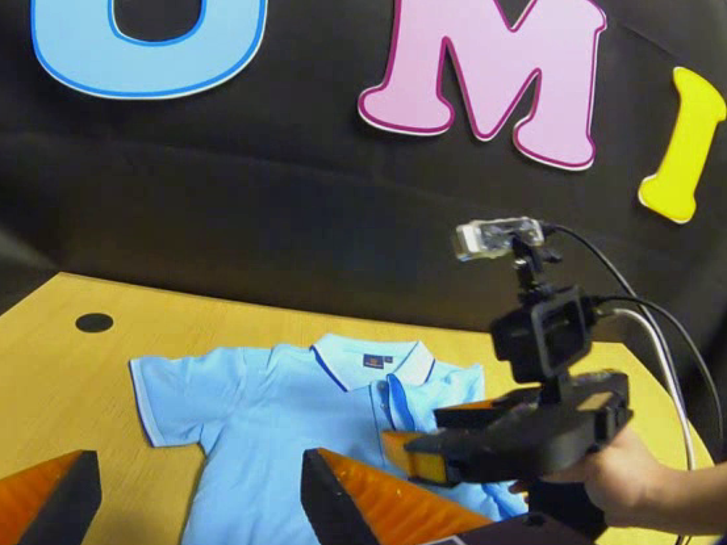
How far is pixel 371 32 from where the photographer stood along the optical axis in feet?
1.338

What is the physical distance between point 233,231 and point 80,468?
1.483ft

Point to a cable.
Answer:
(660,347)

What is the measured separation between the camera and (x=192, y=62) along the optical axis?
0.379 m

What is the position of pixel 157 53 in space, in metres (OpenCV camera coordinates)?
(-0.201, -0.276, 0.365)

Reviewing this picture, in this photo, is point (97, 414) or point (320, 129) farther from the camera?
point (320, 129)

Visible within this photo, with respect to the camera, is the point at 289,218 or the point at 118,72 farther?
the point at 289,218

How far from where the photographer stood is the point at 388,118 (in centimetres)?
45.9

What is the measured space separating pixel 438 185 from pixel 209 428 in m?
0.404

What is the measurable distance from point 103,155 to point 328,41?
316 mm

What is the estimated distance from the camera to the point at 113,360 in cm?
40.7

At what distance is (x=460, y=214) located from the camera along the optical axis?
21.32 inches

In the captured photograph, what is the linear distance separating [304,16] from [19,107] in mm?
375

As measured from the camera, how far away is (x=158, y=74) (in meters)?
0.377

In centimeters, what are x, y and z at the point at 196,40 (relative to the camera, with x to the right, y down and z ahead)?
(-15.5, -28.7, 36.8)

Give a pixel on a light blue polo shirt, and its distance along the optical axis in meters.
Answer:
[271,472], 0.325 meters

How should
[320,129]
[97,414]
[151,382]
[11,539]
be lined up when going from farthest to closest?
[320,129]
[151,382]
[97,414]
[11,539]

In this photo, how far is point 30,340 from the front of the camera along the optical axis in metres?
0.389

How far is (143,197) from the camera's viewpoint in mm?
482
